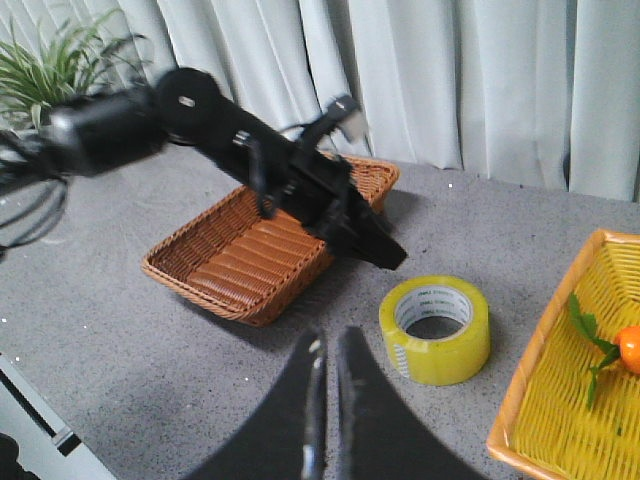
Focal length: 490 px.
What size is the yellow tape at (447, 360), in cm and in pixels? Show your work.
Real span ≈ 11.8 cm
Opposite edges: (434, 276), (434, 384)
Span in pixels = 384 − 276 = 108 px
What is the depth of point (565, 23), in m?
0.56
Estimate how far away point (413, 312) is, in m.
0.56
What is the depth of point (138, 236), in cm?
88.3
